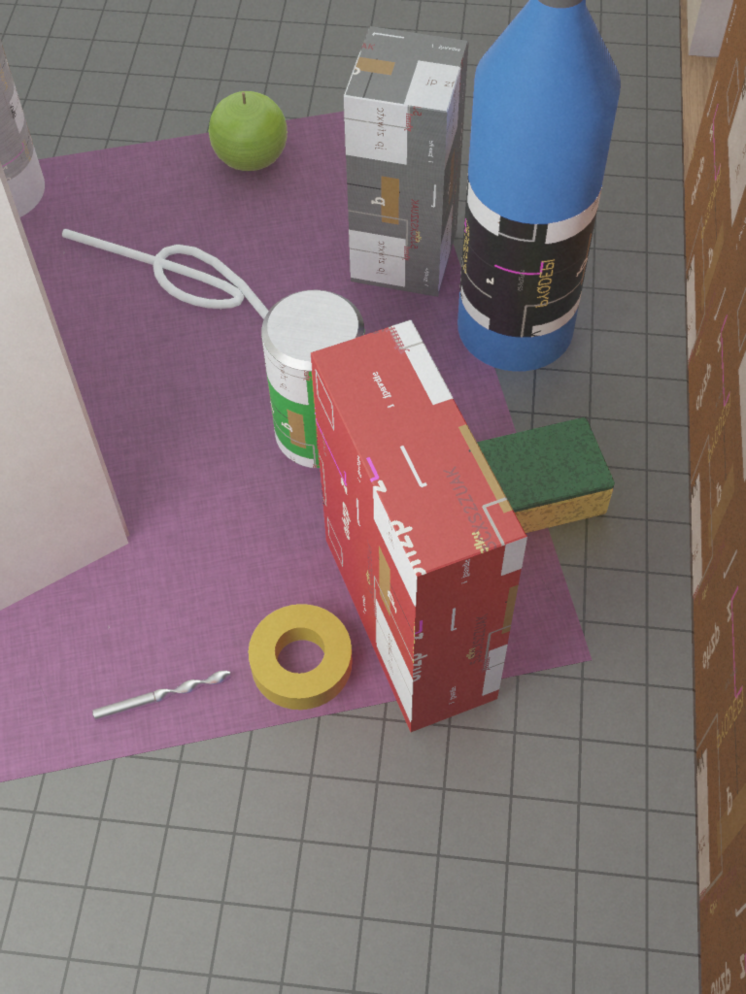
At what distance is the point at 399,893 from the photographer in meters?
0.75

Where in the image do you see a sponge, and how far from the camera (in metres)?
(551, 474), 0.858 metres

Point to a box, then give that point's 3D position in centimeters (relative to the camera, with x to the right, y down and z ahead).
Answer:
(404, 157), at (2.2, -23.1, 87.6)

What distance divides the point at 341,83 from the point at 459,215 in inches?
7.28

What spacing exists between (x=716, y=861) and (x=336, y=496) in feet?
2.31

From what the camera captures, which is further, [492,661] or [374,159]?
[374,159]

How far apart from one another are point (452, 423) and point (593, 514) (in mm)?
240

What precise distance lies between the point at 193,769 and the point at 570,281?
0.41 metres

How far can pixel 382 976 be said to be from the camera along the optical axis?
2.392 feet

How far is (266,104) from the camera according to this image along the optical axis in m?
1.02

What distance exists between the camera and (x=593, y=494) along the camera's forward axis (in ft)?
2.81

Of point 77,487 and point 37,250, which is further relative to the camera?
point 37,250

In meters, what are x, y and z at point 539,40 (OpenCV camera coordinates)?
(0.095, -0.260, 0.730)

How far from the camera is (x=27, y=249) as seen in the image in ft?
2.09

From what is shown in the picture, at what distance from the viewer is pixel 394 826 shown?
77.4cm

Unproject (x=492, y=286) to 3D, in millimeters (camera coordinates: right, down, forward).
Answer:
(82, -144, 882)

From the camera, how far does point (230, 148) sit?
1024 mm

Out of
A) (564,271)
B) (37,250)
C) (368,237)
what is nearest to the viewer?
(564,271)

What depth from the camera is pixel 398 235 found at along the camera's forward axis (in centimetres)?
94.1
